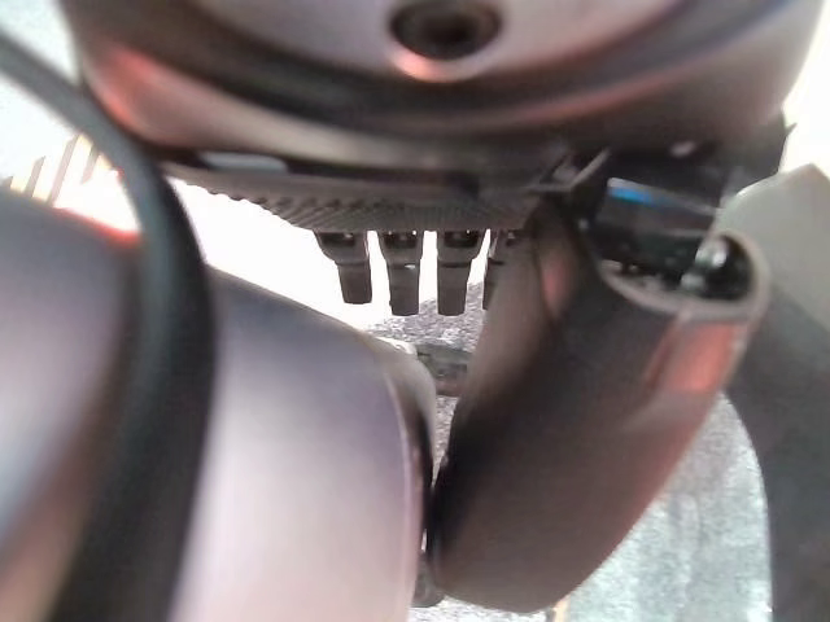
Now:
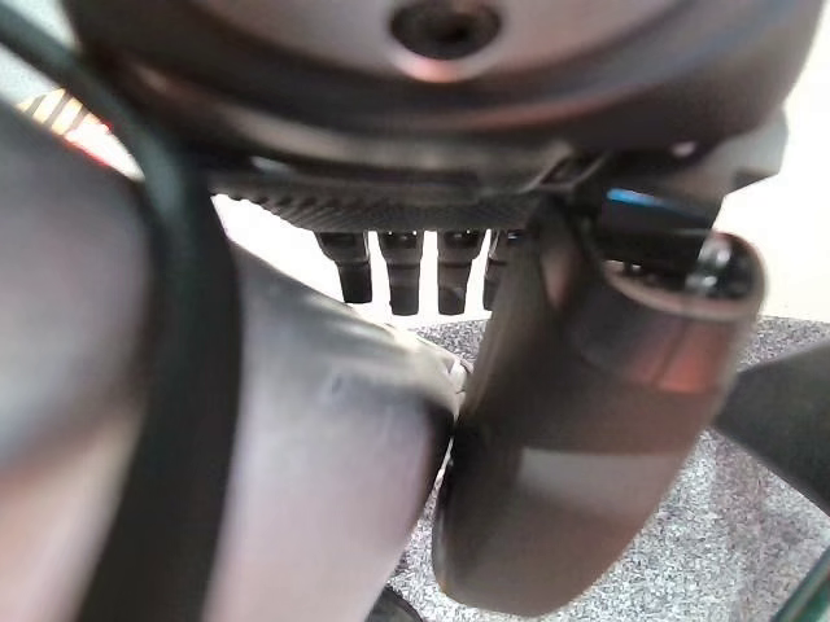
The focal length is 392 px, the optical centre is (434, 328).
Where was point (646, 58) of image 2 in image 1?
on the gripper
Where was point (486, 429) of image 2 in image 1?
on the gripper
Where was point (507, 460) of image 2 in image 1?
on the gripper
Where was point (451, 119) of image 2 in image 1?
on the gripper
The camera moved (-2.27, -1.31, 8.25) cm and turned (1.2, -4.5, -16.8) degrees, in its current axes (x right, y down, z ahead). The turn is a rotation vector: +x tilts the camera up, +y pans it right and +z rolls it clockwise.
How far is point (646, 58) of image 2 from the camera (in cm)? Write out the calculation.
Match in image 1: it moves with the camera, so can't triangulate
Depth ~ 4.4 cm
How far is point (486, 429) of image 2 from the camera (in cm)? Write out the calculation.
Match in image 1: it moves with the camera, so can't triangulate
Depth ~ 8.0 cm
